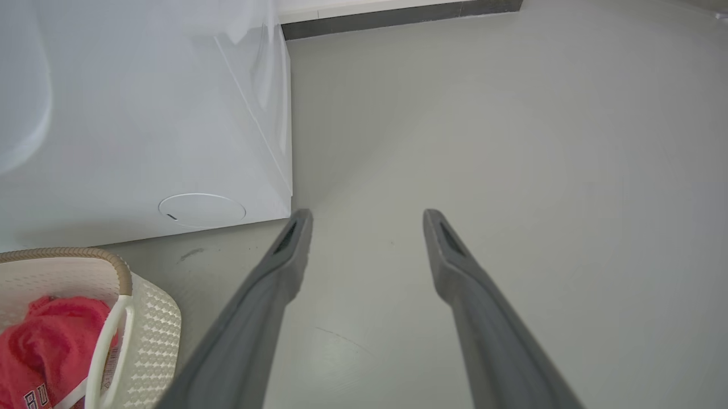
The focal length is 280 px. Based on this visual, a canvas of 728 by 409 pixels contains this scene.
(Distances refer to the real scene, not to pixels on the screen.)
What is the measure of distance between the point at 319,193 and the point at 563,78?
2.087 feet

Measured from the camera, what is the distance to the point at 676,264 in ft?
1.350

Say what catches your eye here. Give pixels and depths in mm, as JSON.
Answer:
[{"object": "dark skirting strip", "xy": [398, 13], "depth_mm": 796}, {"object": "basket", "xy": [153, 324], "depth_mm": 337}]

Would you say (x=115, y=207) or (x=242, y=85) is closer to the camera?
(x=242, y=85)

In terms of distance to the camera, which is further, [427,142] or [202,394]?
[427,142]

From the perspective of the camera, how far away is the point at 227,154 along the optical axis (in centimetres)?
32.2

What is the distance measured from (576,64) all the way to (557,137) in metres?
0.278

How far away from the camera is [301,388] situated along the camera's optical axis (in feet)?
1.211

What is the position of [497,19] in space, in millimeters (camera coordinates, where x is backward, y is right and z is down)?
(-805, 392, -526)

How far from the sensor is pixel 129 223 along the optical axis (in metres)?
0.419

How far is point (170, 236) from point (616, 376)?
712 millimetres

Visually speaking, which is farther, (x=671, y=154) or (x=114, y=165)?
(x=671, y=154)

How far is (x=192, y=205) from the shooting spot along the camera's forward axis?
0.401 metres

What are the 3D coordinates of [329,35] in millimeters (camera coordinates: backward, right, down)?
(-821, -98, -483)

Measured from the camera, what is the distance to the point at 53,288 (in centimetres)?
39.4

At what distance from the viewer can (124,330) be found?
29.0cm

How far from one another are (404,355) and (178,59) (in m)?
0.416

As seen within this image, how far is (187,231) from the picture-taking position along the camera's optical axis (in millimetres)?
467
